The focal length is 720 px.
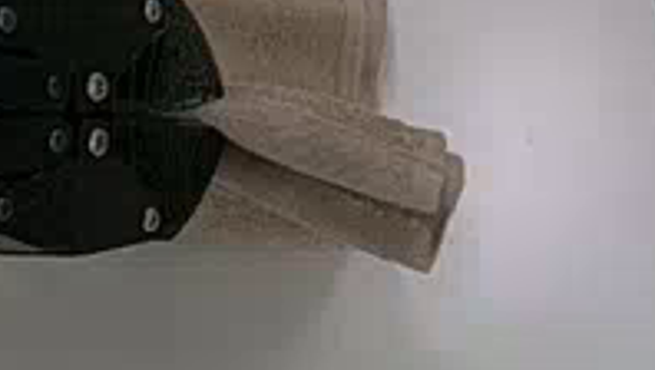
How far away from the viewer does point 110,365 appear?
0.259 m

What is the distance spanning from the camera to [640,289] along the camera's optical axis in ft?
1.134

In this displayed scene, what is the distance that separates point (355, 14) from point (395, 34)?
35mm

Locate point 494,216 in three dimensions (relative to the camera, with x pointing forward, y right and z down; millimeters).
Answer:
(341, 80, 15)

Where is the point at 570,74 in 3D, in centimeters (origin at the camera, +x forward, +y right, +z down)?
(40.8, 14.4, -6.5)

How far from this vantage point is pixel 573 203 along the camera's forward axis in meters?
0.359

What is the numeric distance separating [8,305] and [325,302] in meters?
0.107

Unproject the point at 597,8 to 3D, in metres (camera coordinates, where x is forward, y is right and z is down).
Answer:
(0.448, 0.179, -0.117)

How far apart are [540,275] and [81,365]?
0.633 ft

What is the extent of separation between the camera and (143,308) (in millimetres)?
271

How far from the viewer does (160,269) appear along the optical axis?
0.279 m

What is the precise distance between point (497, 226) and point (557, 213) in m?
0.038

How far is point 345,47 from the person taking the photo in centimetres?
34.9

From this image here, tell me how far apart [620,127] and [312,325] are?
0.224 meters

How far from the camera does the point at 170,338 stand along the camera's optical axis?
0.883 ft

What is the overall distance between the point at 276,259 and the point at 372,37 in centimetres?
12.5

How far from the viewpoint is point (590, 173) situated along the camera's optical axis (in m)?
0.373

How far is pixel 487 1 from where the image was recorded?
0.417 meters
